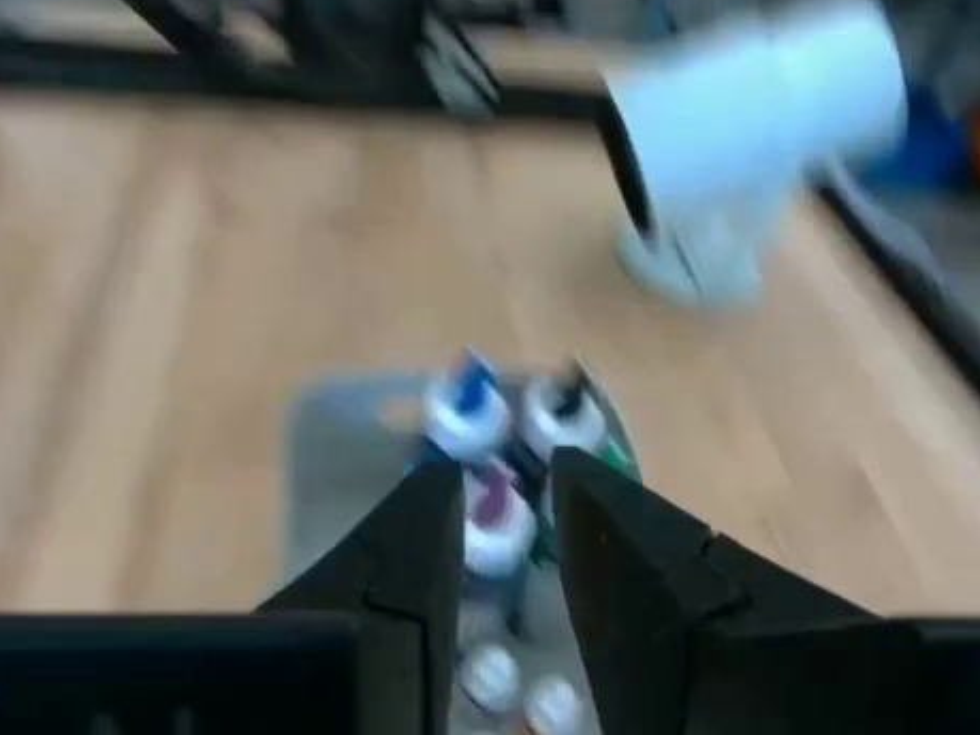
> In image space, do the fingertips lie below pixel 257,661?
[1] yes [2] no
2
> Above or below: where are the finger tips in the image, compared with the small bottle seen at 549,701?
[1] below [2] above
2
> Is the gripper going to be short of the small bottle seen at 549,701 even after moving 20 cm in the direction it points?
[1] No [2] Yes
1
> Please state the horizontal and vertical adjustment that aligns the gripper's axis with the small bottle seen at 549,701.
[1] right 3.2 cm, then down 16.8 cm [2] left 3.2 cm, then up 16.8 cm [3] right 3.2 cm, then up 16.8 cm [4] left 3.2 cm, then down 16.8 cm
1
